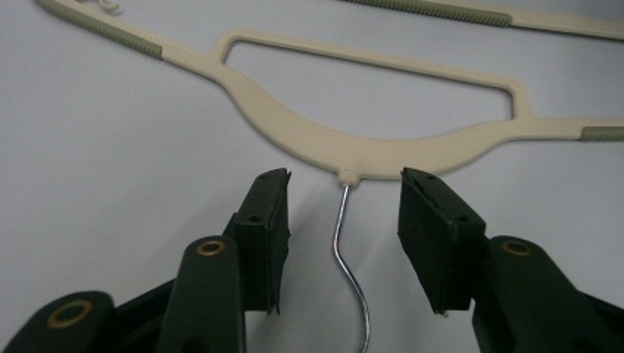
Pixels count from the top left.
**Say which is more distant from the camera: the surface at column 27, row 44 or the surface at column 389, row 252.
[A] the surface at column 27, row 44 [B] the surface at column 389, row 252**
A

**closest to cam between the surface at column 601, row 191 and the surface at column 470, row 31?
[A] the surface at column 470, row 31 [B] the surface at column 601, row 191**
B

**From this vantage point, how far off is the surface at column 16, row 239?
[A] 11.6 centimeters [B] 5.6 centimeters**
A

**What depth would a depth sensor at the camera report for the surface at column 378, row 316?
[A] 1.5 centimeters [B] 5.6 centimeters [C] 10.9 centimeters [D] 2.9 centimeters**
C

**Can you measure the surface at column 27, row 44 to the surface at column 470, row 31?
[A] 42.7 centimeters [B] 23.2 centimeters**
B

**From the surface at column 16, row 239, how far is the surface at column 389, row 252?
[A] 13.7 centimeters [B] 8.5 centimeters [C] 5.2 centimeters [D] 22.1 centimeters**
A

**Find the depth of the surface at column 352, row 337.
[A] 6.9 centimeters [B] 10.6 centimeters**
B

**In three-dimensional space, how far apart are the surface at column 601, row 191 and the surface at column 378, row 316?
[A] 79.8 centimeters [B] 21.5 centimeters [C] 11.2 centimeters [D] 41.5 centimeters**
C

